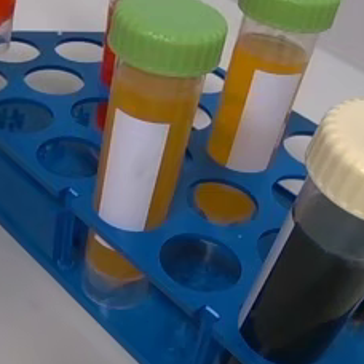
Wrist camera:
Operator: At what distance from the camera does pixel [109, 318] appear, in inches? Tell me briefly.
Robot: Looks like 9.3 inches.
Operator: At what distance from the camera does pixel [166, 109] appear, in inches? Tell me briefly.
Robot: Looks like 7.7 inches.
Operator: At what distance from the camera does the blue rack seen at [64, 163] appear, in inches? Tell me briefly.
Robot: Looks like 10.0 inches.
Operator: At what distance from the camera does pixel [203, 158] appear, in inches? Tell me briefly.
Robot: Looks like 10.5 inches.
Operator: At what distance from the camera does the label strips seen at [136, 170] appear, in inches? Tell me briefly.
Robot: Looks like 8.2 inches.
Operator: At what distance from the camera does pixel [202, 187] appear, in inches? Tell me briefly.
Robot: Looks like 10.0 inches.
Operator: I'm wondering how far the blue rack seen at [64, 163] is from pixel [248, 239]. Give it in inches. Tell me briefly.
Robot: About 3.1 inches apart.
